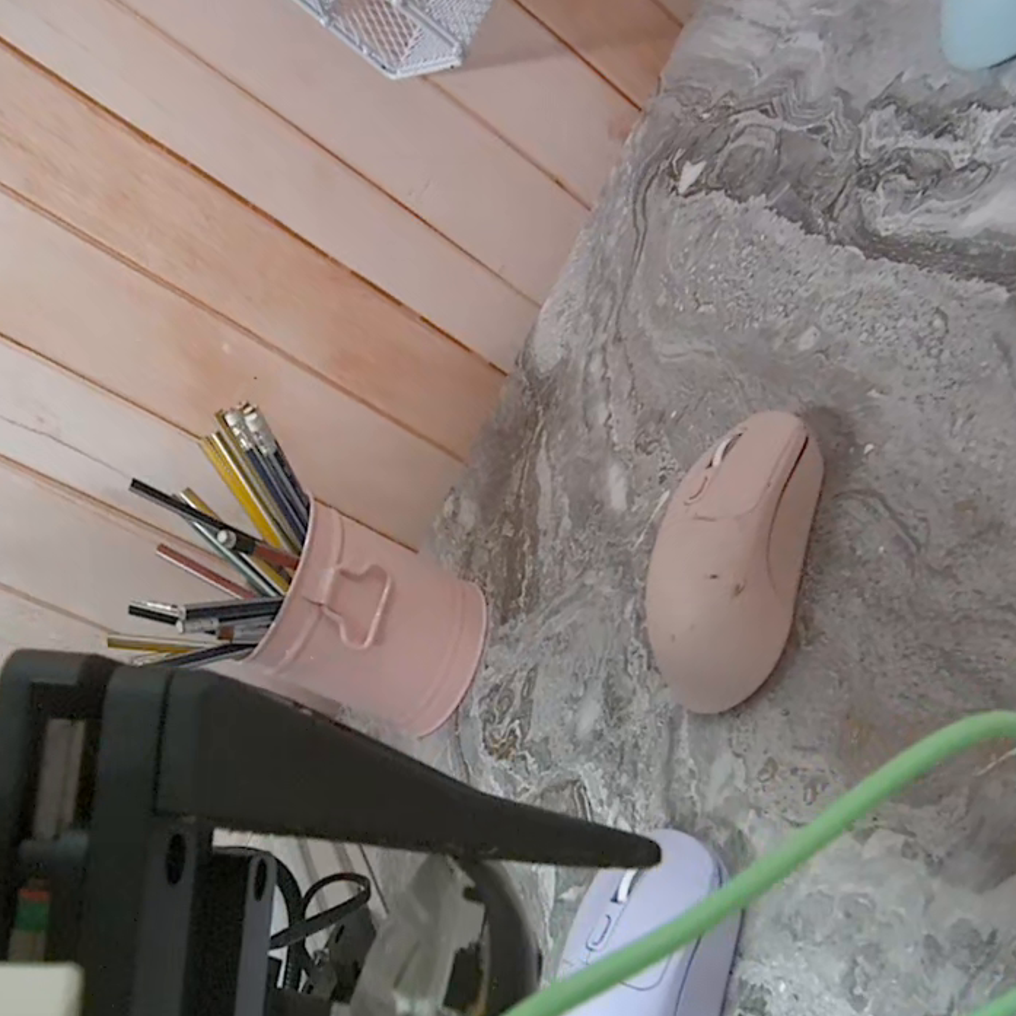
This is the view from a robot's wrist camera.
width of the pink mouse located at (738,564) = 5.5 centimeters
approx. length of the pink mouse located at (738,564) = 10.8 centimeters
